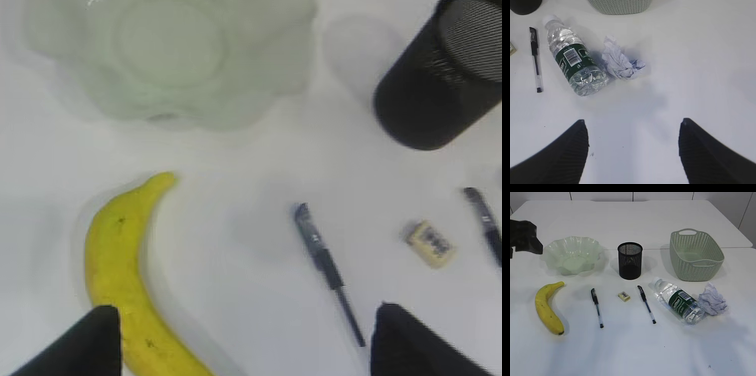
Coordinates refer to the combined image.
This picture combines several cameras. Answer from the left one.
(1) Sanity check: how long is the eraser at <431, 245> really?
A. 2 centimetres
B. 4 centimetres
Solution: B
(2) Quick check: how far is the banana at <163, 347> from the pale green plate at <167, 51>?
A. 12 centimetres
B. 6 centimetres
C. 48 centimetres
D. 24 centimetres
Solution: D
(3) In this image, is the eraser at <431, 245> narrower than 3.7 centimetres?
A. Yes
B. No
Solution: A
